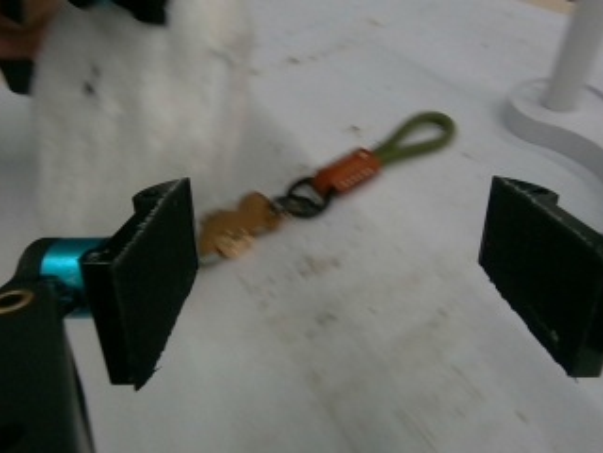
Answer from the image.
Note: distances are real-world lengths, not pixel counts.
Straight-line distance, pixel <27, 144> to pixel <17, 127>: 1.4 inches.
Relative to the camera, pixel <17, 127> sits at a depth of 13.4 inches.
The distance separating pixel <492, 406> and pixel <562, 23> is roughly 13.7 inches.
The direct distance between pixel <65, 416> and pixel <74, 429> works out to 0.1 inches.
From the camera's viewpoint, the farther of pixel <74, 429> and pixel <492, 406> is pixel <492, 406>.
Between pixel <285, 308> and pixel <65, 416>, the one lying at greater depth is pixel <285, 308>.
